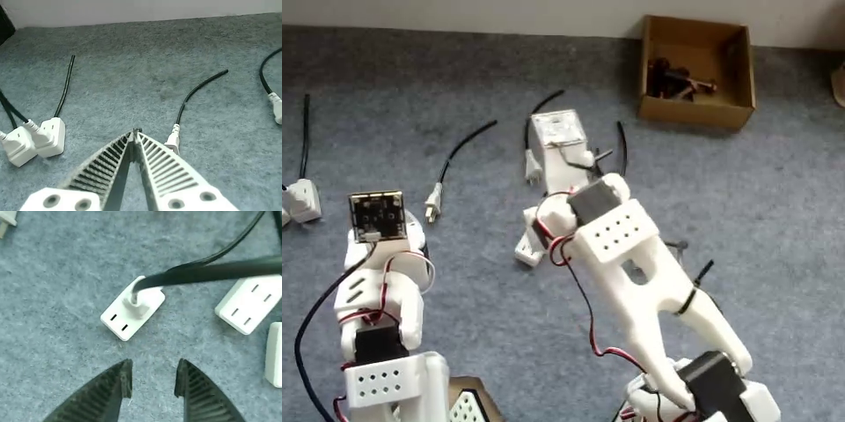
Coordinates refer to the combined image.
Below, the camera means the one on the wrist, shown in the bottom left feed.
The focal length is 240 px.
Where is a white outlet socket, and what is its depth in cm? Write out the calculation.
Position in the image: (132, 308)
Endpoints: (120, 294), (147, 319)
Size in the image = sqrt((147 - 120)**2 + (319 - 294)**2) = 37 px
Physical size ~ 2.9 cm
Distance = focal length * physical size / size in the image = 240 * 2.9 / 37 = 18.8 cm
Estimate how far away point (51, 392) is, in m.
0.224
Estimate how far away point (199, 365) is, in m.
0.206
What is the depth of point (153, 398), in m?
0.214
